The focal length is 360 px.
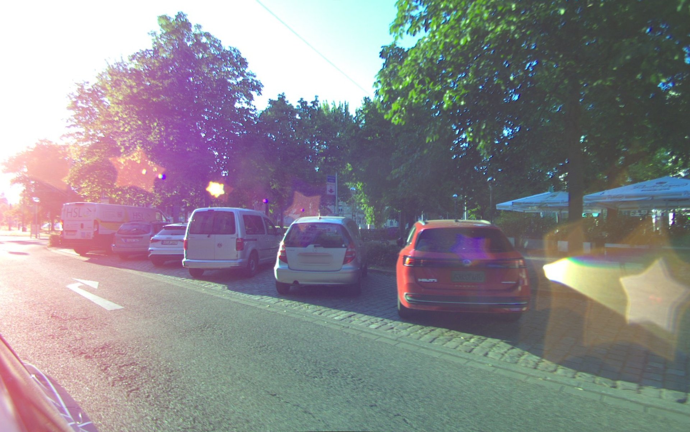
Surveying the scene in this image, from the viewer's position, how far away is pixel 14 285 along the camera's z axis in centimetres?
924

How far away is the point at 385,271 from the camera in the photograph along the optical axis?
10.2 metres

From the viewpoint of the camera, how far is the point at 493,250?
4.40 metres

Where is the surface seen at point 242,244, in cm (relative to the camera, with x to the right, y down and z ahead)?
(-244, 72, 898)

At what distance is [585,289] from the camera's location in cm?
685

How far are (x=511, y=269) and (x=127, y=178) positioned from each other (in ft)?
70.7

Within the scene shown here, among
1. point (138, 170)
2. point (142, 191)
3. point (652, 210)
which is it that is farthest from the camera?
point (142, 191)

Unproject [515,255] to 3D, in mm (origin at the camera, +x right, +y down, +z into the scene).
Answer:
(2186, 485, 4468)

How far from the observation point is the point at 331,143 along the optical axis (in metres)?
30.0

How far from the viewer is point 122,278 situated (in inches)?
401

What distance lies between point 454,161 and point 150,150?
1264 centimetres

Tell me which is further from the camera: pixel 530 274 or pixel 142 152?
pixel 142 152

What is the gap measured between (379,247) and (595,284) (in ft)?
17.7

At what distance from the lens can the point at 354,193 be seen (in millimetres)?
25126

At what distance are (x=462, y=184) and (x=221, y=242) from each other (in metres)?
7.04

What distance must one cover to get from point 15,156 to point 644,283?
8391cm

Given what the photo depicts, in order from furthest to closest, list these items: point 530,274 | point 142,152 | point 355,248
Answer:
1. point 142,152
2. point 355,248
3. point 530,274

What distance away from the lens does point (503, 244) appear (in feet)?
15.2

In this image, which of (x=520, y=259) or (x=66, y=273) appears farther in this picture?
(x=66, y=273)

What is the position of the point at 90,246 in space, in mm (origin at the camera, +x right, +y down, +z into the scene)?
(-10664, 1293, 15370)

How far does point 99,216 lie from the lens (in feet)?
50.7

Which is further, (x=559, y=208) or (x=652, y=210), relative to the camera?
(x=559, y=208)

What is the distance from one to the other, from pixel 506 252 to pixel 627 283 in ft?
16.9
